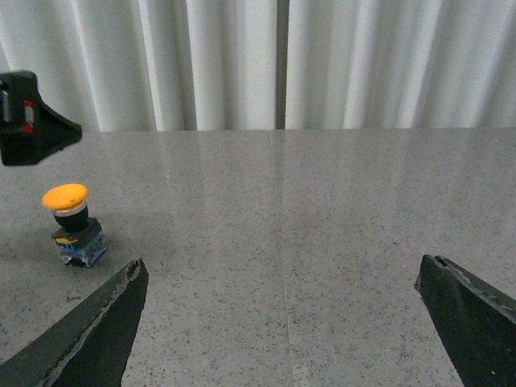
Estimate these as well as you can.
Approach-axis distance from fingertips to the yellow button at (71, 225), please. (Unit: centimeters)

It's 17.6 cm.

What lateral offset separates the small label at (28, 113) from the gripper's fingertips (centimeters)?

About 17.3 cm to the left, I think.

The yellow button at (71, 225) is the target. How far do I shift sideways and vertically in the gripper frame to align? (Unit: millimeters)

You'd move 169 mm to the left and 112 mm down.

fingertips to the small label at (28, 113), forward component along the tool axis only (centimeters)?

Estimated 17.4 cm.

